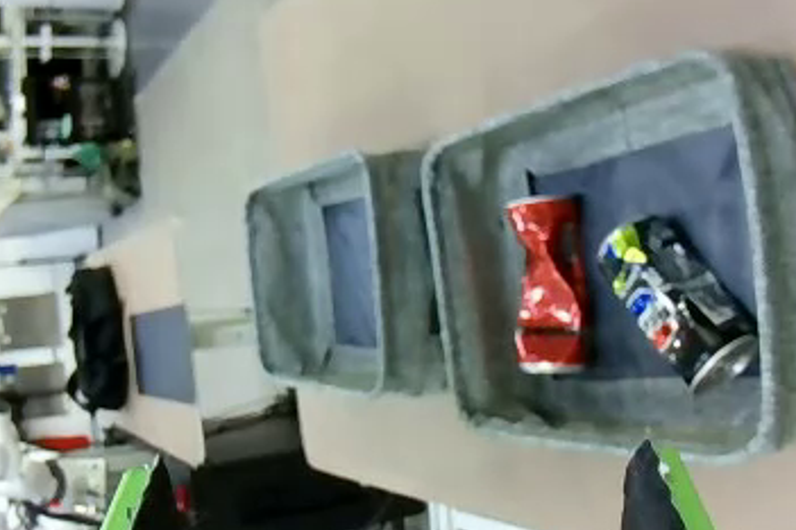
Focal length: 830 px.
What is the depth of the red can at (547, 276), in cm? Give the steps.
Real span ≈ 12.6 cm
Edges: (542, 197), (555, 375)
Apparent span = √((555 - 542)² + (375 - 197)²) = 178 px
Depth = focal length × real span / apparent span = 830 × 12.6 / 178 = 58.8 cm
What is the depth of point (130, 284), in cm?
234.6
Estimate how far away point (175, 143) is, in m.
4.462
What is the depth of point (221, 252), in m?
3.863
